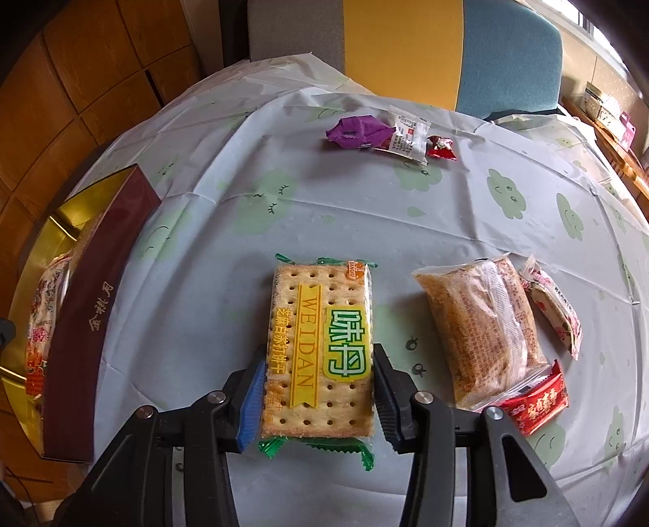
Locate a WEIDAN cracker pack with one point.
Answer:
(321, 345)

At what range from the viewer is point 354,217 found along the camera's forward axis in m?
0.170

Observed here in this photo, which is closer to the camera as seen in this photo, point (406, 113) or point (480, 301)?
point (480, 301)

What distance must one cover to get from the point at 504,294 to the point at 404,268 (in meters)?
0.065

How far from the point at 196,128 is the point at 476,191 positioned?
1.223 feet

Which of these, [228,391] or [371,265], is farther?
[371,265]

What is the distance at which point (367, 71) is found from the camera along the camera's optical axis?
57.6 cm

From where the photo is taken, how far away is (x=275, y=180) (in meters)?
0.193

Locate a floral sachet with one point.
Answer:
[556, 308]

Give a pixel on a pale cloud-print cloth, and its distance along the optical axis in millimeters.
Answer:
(365, 211), 172 millimeters

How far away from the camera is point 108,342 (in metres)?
0.144

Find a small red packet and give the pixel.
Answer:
(536, 397)

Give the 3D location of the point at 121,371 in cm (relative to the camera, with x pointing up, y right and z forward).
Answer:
(-6.6, -14.8, 13.5)

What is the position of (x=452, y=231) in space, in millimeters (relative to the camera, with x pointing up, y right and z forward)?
(38, 97, 159)

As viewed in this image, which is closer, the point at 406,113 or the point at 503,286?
the point at 503,286

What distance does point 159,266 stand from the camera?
0.174 metres

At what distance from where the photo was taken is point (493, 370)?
9.9 centimetres

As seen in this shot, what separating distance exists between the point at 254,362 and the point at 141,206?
0.191 metres

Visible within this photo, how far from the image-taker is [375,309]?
0.138m

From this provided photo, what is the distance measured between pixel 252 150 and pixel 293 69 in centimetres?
43.4

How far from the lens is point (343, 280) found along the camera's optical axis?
12.5cm
